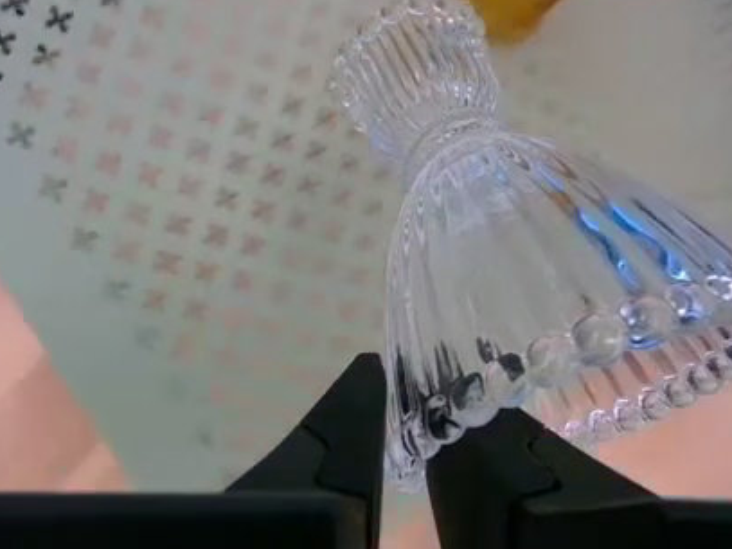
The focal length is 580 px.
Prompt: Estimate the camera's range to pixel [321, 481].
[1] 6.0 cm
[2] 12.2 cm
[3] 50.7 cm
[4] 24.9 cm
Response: 1

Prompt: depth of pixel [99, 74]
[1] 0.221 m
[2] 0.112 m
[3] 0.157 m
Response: 3

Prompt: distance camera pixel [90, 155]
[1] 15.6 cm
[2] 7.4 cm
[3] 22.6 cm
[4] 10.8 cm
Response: 1

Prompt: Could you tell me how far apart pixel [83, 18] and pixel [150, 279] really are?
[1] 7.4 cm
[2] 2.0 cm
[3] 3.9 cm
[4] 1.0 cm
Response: 1

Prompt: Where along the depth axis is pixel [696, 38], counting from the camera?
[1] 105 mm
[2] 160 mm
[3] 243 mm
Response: 3

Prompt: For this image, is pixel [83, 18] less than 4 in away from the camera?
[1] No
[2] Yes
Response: 1

